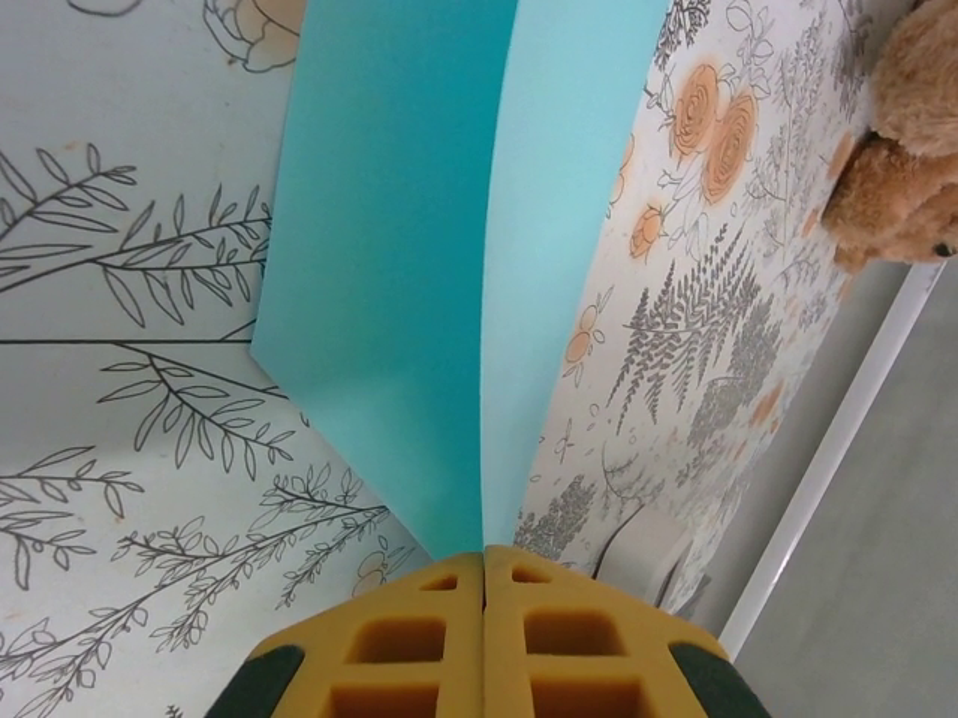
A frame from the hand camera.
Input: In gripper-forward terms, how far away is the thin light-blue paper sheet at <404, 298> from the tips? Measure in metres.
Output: 0.010
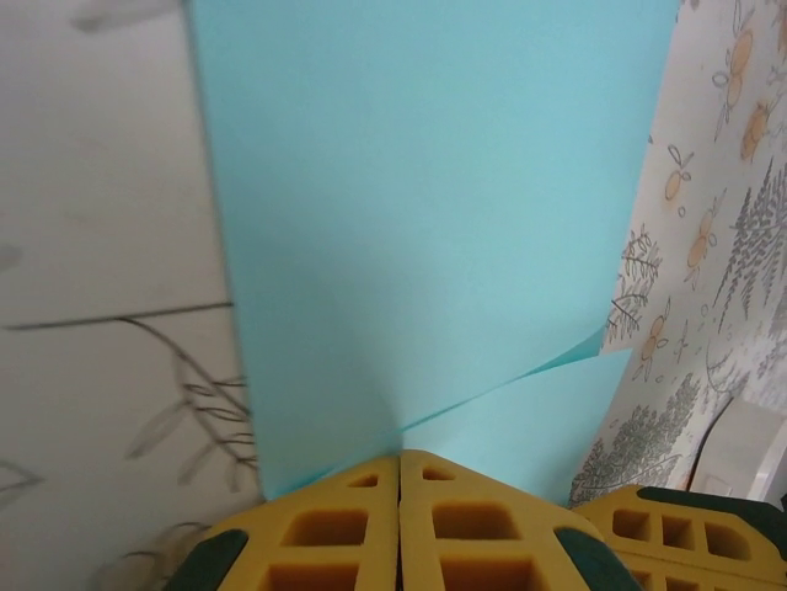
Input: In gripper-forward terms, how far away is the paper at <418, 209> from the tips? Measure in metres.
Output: 0.005
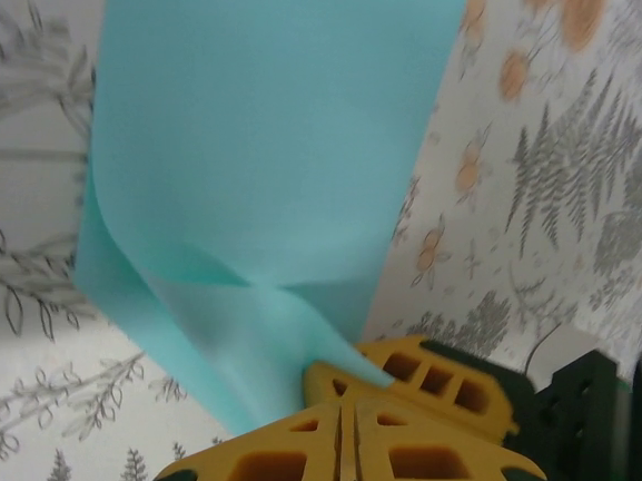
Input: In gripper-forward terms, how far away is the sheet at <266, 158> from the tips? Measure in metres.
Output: 0.047
